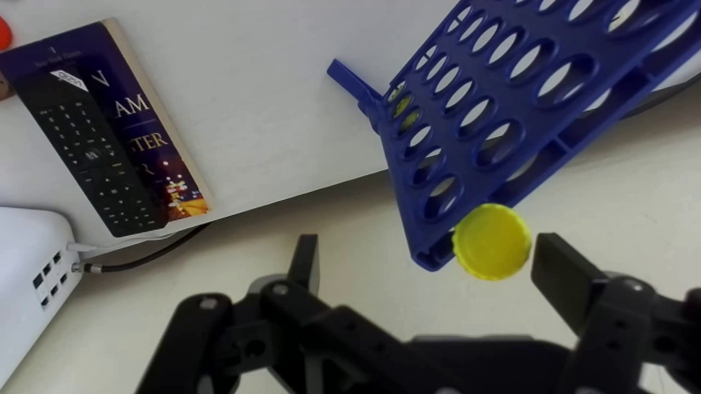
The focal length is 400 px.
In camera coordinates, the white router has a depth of 385 mm.
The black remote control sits 322 mm from the camera.
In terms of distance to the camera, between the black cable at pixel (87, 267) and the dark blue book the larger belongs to the black cable.
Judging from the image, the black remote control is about 157 mm long.
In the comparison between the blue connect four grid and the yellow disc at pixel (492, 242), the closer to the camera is the yellow disc.
